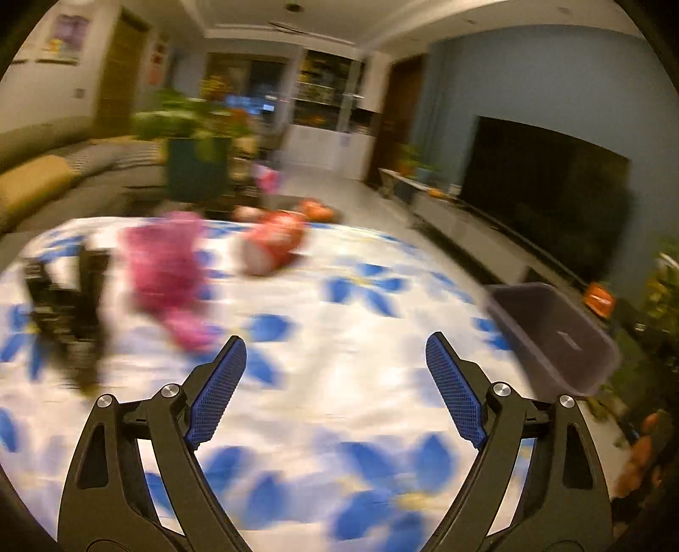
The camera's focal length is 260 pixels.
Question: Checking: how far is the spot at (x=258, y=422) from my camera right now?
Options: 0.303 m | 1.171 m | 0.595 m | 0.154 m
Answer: 0.154 m

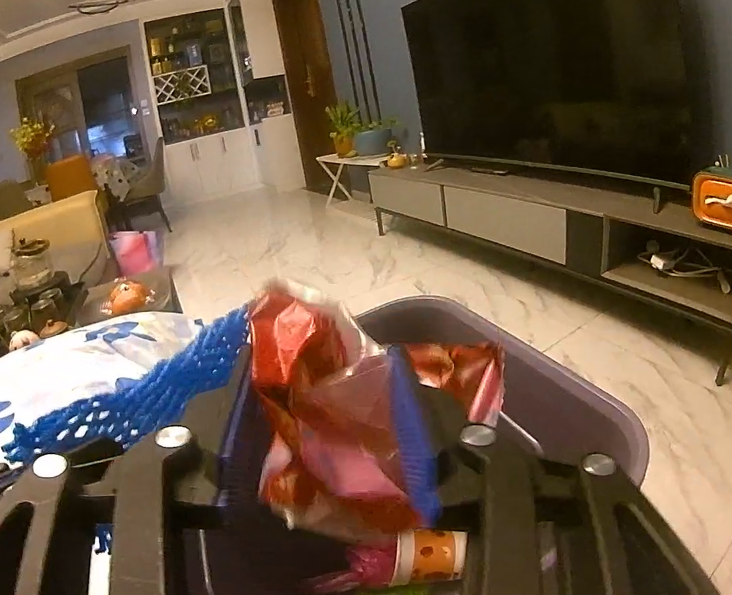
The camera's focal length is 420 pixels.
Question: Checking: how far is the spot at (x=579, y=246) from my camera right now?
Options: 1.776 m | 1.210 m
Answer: 1.210 m

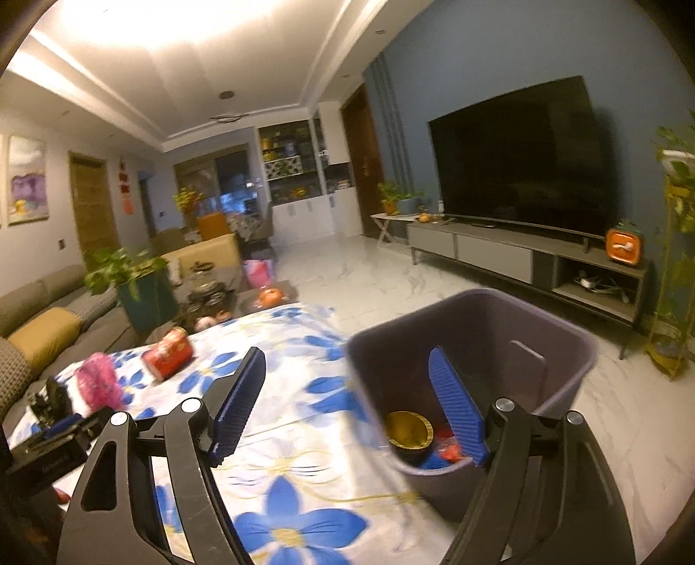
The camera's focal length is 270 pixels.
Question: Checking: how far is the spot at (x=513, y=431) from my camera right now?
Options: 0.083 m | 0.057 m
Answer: 0.057 m

